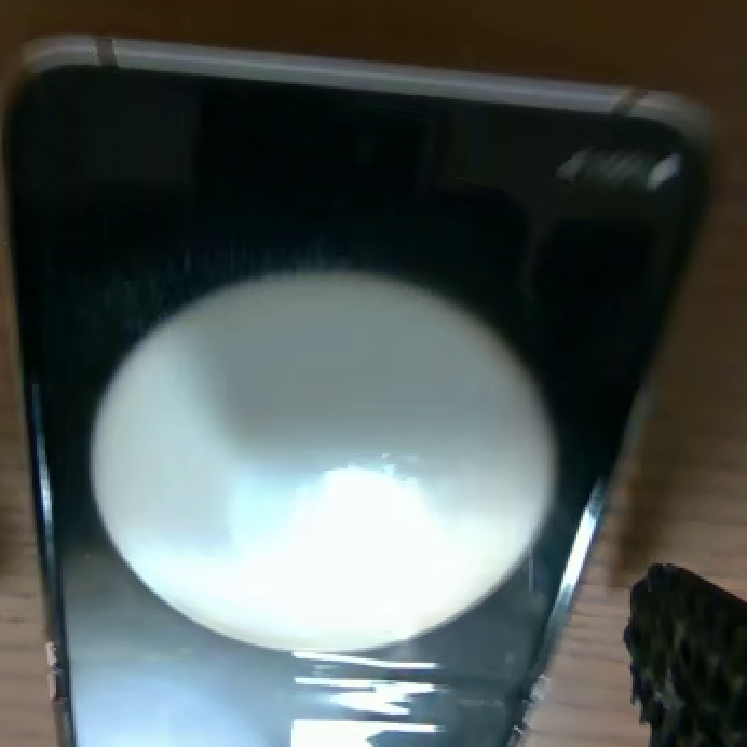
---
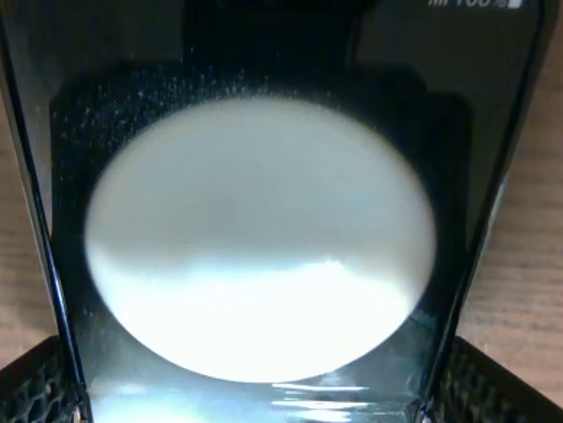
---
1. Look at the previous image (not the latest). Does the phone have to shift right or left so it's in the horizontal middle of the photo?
Right
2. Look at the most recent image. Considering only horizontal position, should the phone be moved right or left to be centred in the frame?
Left
